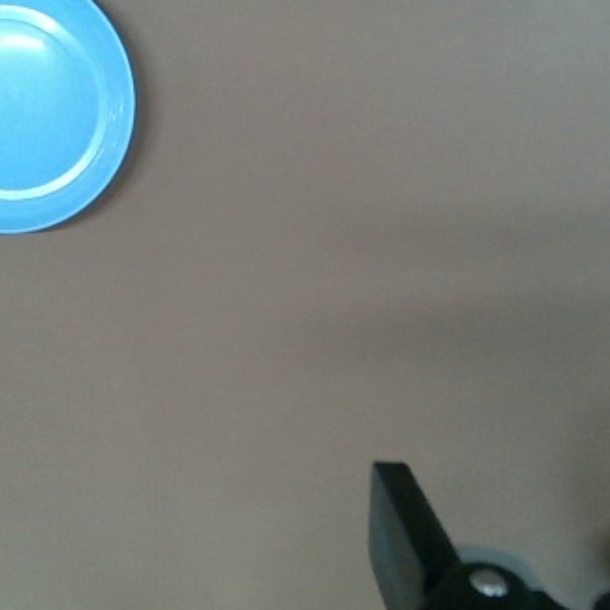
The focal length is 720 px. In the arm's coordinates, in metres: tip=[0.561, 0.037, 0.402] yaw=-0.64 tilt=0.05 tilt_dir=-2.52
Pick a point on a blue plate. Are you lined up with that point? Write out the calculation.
Blue plate: pixel (0, 95)
Where the gripper would land: (202, 210)
Error right in the image ≈ -0.150 m
Error up in the image ≈ 0.091 m
Image right, in the arm's axes = (cos(yaw), sin(yaw)) = (cos(-0.64), sin(-0.64)) = (0.802, -0.597)
Image up, in the arm's axes = (-sin(yaw), cos(yaw)) = (0.597, 0.802)
Move = error right × image right + error up × image up = -0.150 × (0.802, -0.597) + 0.091 × (0.597, 0.802) = (-0.066, 0.163) m
Goal = tip + move = (0.561, 0.037) + (-0.066, 0.163) = (0.495, 0.200) m
Distance to move = √((-0.066)² + 0.163²) = 0.176 m
Lined up (within 0.02 m)? 0.176 ≥ 0.02, so no
